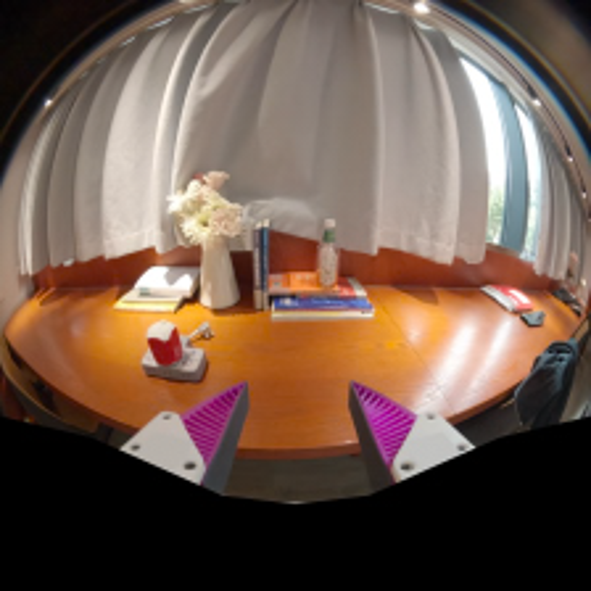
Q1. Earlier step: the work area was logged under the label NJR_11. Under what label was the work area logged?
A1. The work area was logged under the label NJR_11.

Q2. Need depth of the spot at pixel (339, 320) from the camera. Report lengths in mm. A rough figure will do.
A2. About 628mm from the camera.

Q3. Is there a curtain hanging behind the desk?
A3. Yes, a curtain hangs behind the desk.

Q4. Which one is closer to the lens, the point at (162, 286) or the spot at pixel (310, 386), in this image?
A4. That's the spot at pixel (310, 386).

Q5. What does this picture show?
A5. It shows a wide-angle view of a wooden desk with books, a vase of flowers, a bottle and a red and white item on it, with two gripper fingers in the foreground.

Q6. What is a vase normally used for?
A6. A vase is normally used for holding flowers.

